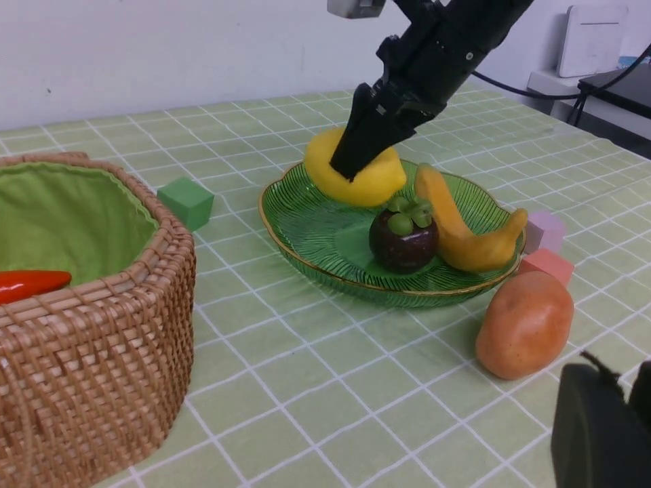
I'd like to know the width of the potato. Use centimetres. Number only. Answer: 6.0
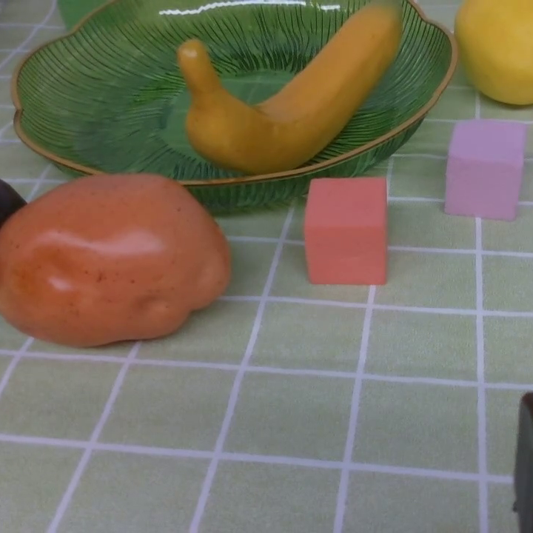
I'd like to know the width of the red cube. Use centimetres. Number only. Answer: 3.5
